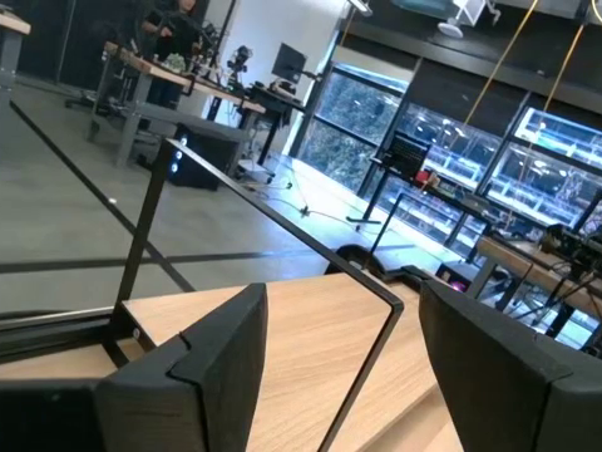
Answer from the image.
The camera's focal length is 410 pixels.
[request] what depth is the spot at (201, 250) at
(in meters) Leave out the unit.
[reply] 2.51
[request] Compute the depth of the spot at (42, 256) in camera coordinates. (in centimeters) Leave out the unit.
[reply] 180
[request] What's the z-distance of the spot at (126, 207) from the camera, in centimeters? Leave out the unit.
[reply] 258
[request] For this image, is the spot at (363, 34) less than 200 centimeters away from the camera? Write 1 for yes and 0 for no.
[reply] 0
